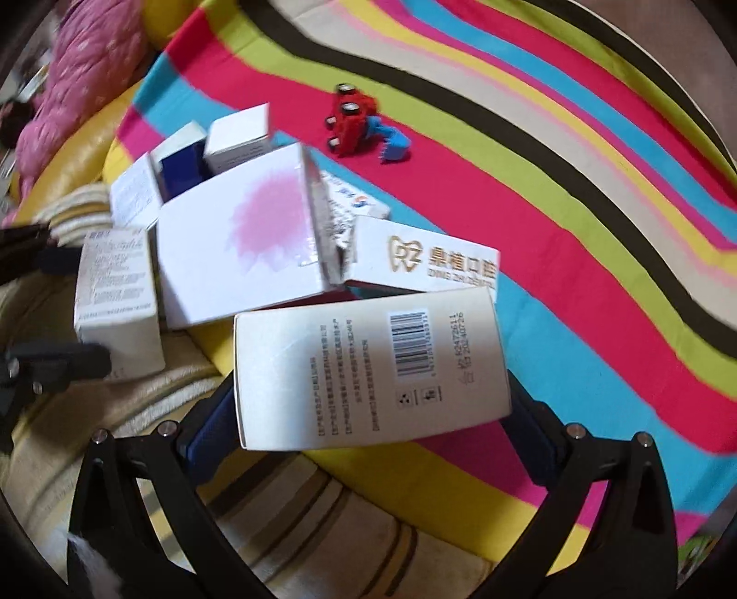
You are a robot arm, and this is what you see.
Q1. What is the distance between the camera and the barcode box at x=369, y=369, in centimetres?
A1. Roughly 8.7 centimetres.

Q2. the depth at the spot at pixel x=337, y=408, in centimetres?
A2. About 8.3 centimetres from the camera.

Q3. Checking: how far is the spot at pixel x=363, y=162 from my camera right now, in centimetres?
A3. Looks like 17.9 centimetres.

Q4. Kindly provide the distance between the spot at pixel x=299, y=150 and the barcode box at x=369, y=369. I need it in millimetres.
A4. Best guess: 87 millimetres.

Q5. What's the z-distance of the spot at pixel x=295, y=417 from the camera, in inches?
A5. That's 3.2 inches.

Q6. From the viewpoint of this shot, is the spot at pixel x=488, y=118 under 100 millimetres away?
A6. No.

